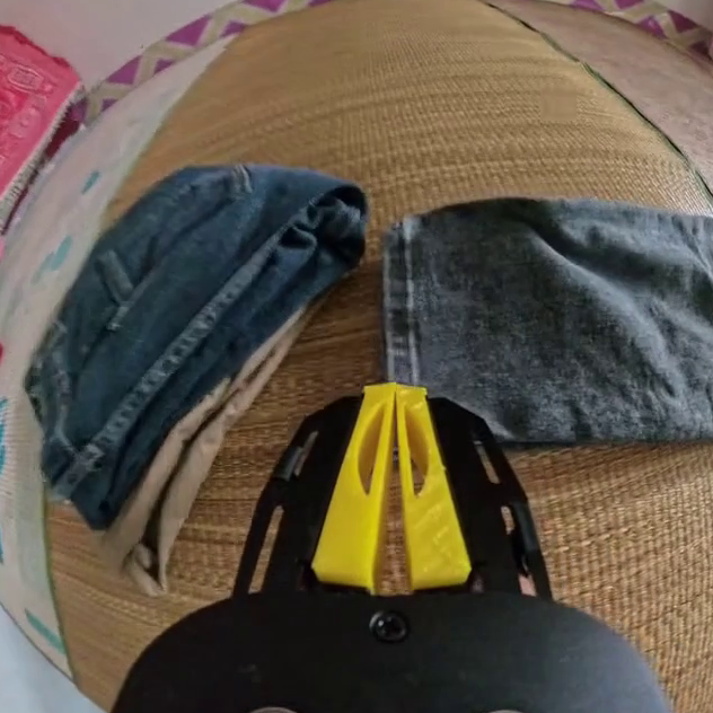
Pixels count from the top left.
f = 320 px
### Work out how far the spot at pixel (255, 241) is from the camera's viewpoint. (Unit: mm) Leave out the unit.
215

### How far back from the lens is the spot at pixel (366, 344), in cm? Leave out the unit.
23.8

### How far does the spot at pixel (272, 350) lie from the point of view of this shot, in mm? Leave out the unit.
245

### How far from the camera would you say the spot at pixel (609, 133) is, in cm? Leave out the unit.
27.1

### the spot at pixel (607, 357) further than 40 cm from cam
no

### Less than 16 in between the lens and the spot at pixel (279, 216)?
yes

